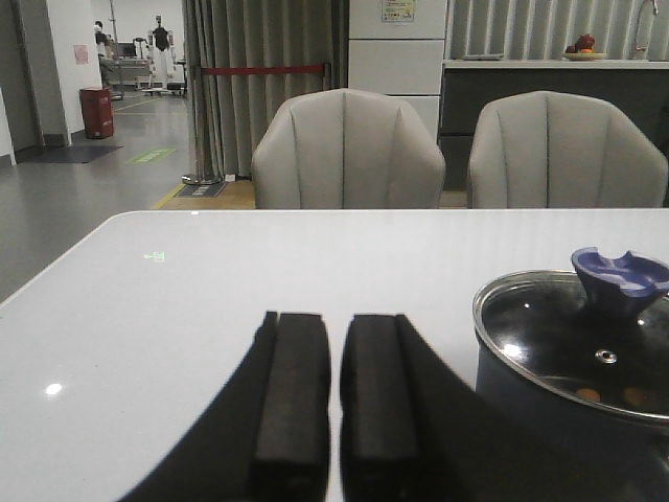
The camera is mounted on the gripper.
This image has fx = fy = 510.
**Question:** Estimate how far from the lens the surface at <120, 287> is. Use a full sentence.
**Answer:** The depth of the surface at <120, 287> is 604 millimetres.

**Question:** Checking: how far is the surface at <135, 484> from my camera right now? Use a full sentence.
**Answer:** The surface at <135, 484> appears at a camera distance of 329 millimetres.

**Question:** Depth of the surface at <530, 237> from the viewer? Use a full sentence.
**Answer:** Seen from the camera, the surface at <530, 237> lies at a depth of 764 millimetres.

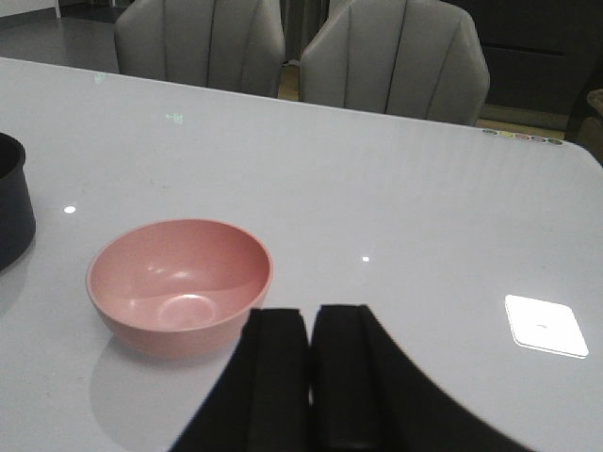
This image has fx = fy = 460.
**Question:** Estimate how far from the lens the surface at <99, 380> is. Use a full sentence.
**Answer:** The depth of the surface at <99, 380> is 331 millimetres.

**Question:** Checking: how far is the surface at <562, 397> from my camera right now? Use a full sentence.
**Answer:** The surface at <562, 397> appears at a camera distance of 353 millimetres.

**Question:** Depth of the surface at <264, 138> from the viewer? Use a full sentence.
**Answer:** Seen from the camera, the surface at <264, 138> lies at a depth of 726 millimetres.

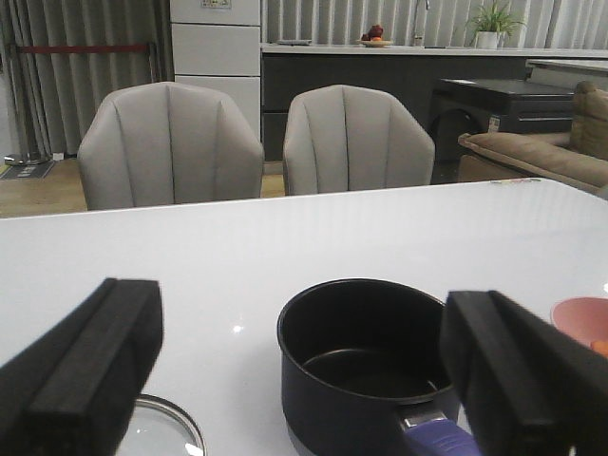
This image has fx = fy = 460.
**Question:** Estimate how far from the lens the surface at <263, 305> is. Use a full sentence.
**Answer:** The depth of the surface at <263, 305> is 590 millimetres.

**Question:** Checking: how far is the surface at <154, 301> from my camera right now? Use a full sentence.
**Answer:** The surface at <154, 301> appears at a camera distance of 100 millimetres.

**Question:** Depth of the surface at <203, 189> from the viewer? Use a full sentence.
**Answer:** Seen from the camera, the surface at <203, 189> lies at a depth of 1295 millimetres.

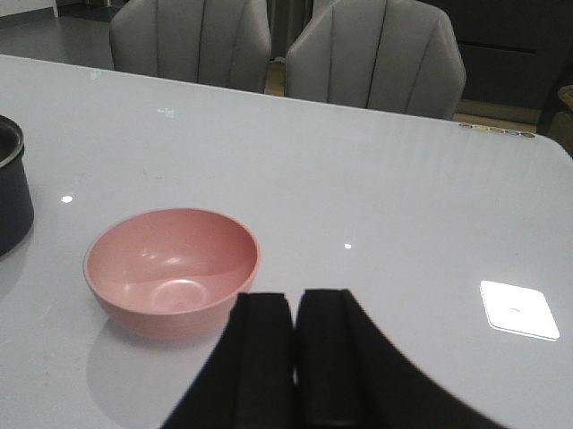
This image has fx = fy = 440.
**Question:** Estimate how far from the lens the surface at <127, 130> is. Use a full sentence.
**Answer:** The depth of the surface at <127, 130> is 691 millimetres.

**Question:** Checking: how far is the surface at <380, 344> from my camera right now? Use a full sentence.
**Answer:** The surface at <380, 344> appears at a camera distance of 88 millimetres.

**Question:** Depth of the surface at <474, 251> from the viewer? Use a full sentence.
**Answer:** Seen from the camera, the surface at <474, 251> lies at a depth of 491 millimetres.

